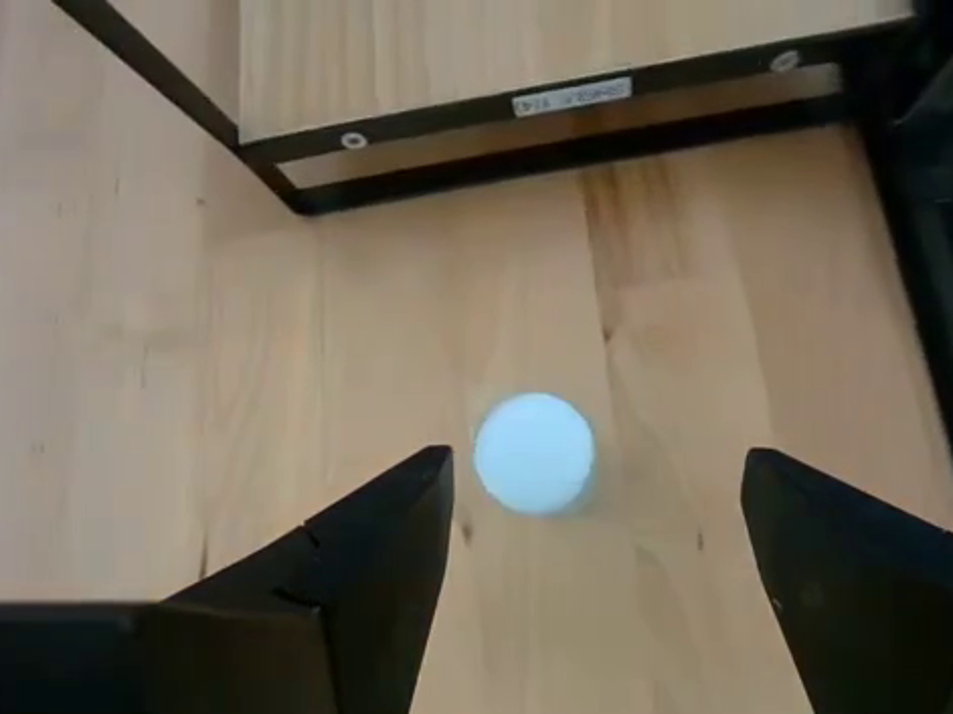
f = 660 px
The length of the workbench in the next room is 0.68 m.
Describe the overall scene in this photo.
A camera looks down at a light wooden surface, with two dark gripper fingers reaching in from the bottom corners. A pale, round object sits on the surface between them. At the top is a black-framed structure with a wooden panel and a small label on its edge.
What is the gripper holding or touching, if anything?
Nothing; its fingers are open.
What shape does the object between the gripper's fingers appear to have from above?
It looks round, like a circle.
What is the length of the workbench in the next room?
0.68 m
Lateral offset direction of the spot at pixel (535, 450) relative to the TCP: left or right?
Left.
